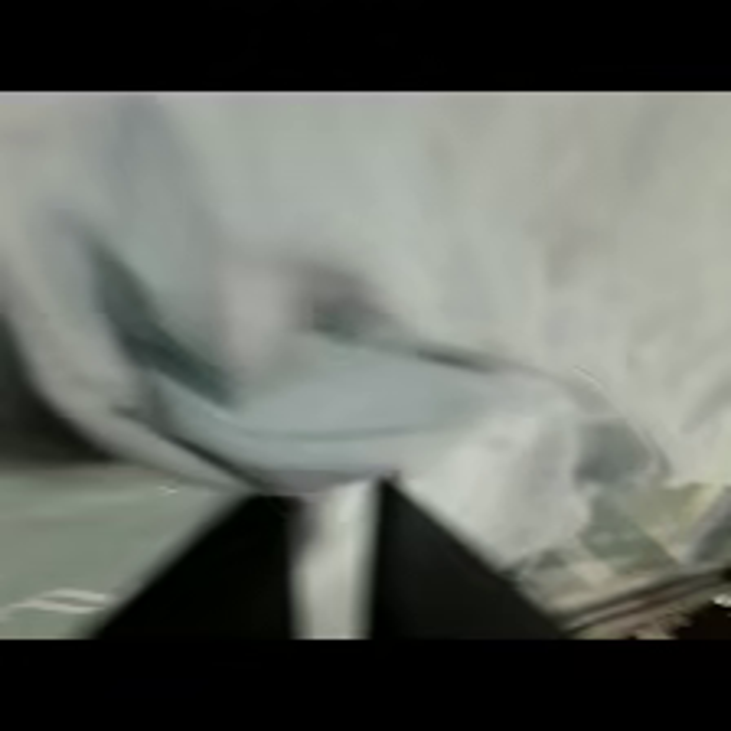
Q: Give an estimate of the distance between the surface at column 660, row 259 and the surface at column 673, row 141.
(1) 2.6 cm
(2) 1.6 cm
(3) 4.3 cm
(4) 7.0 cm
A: 3
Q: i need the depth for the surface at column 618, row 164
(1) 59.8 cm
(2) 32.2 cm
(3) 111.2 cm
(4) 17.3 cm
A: 4
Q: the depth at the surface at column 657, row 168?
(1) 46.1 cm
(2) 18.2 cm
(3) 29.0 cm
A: 2
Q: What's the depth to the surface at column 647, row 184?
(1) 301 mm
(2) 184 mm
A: 2
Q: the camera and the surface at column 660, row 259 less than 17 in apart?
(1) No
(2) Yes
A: 2
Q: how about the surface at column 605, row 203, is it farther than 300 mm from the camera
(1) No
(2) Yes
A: 1
